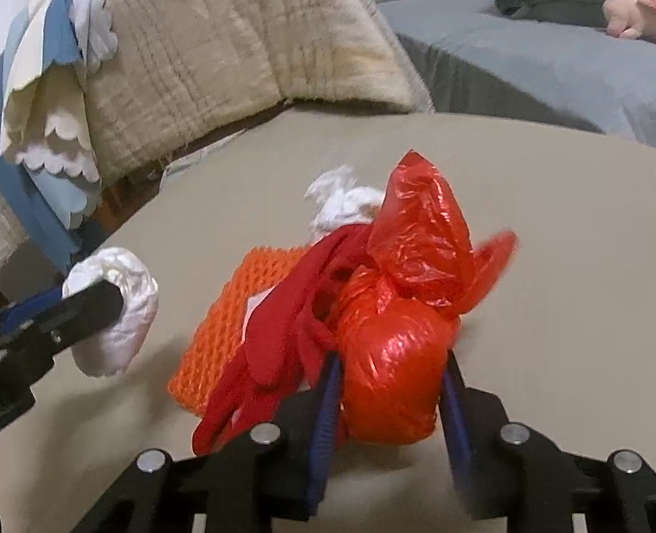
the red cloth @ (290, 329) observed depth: 16.4 centimetres
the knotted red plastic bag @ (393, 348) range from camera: 10.7 centimetres
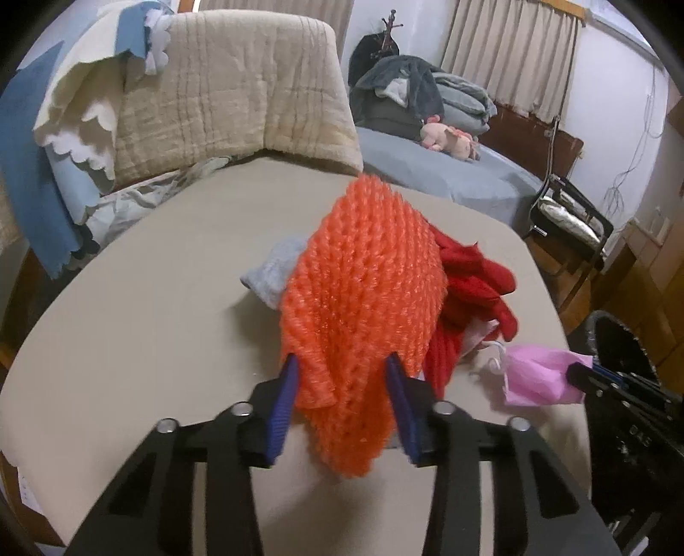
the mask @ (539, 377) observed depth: 14.9 centimetres
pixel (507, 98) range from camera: 158.7 centimetres
